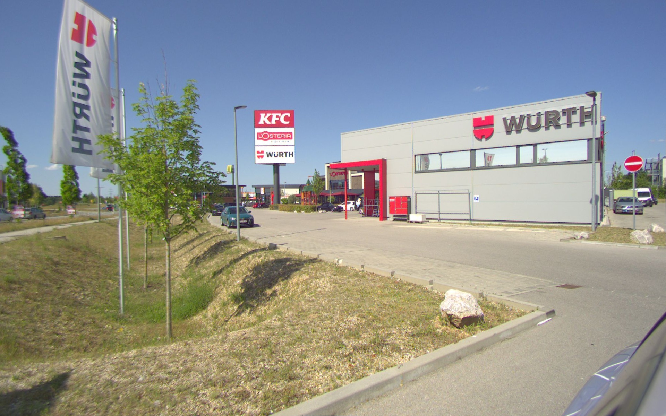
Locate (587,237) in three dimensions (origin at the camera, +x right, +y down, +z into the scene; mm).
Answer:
(9147, 1140, 12151)

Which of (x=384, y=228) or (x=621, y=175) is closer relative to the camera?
(x=384, y=228)

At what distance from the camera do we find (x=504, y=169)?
2020 cm

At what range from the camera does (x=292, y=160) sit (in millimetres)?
69547

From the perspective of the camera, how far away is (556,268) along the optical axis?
820 centimetres

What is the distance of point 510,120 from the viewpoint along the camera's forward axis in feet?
65.4

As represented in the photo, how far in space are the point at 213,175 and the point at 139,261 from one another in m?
13.3

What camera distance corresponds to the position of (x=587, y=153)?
58.7ft

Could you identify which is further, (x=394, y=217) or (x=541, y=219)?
(x=394, y=217)

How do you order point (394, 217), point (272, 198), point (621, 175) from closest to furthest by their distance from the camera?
1. point (394, 217)
2. point (621, 175)
3. point (272, 198)

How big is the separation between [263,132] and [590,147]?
5895 cm

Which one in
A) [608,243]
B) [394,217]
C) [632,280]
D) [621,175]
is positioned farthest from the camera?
[621,175]

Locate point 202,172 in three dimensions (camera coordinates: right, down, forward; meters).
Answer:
(-2.77, -0.68, 7.57)

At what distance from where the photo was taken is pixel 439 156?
22663 millimetres

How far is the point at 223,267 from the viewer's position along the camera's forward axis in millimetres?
11778

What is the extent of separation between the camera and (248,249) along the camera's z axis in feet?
43.6

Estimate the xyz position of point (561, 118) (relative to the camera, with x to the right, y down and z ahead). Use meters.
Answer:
(12.46, -4.40, 18.43)

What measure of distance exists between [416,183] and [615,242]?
43.1ft

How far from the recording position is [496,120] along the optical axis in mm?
20383

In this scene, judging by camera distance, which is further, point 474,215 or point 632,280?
point 474,215

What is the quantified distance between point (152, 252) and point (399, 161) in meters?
17.7

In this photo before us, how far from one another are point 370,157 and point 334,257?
17.2m

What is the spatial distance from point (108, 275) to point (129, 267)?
133 inches
